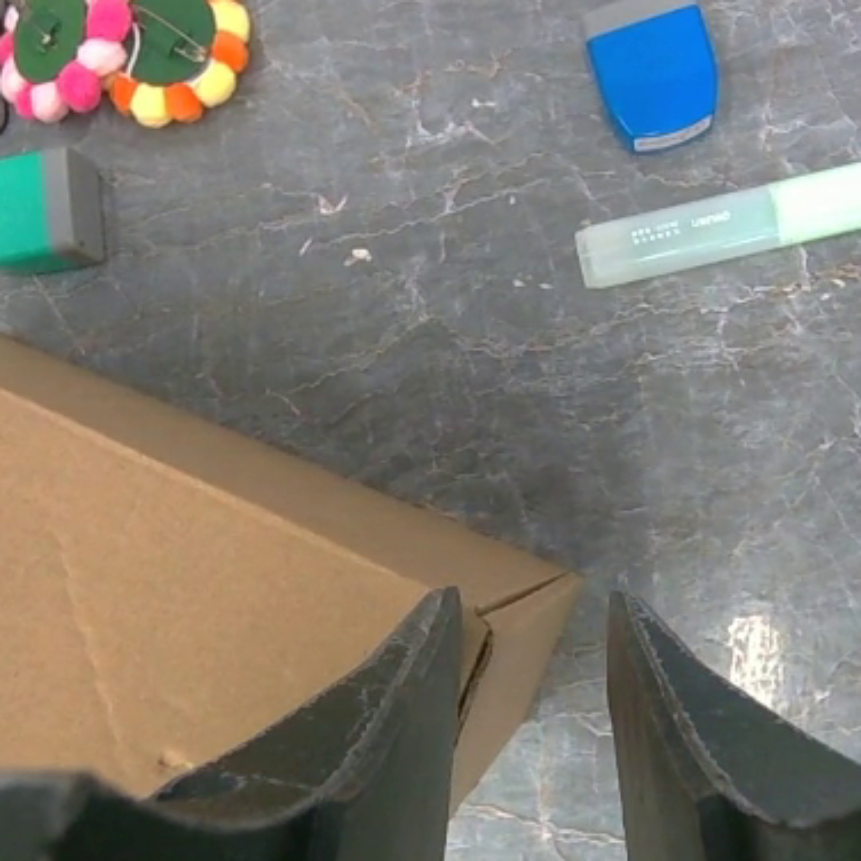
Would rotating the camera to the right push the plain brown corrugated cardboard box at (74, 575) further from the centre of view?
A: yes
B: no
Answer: A
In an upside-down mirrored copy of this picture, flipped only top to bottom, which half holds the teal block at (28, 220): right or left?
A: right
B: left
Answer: B
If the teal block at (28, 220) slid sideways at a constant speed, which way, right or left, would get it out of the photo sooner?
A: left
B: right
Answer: A
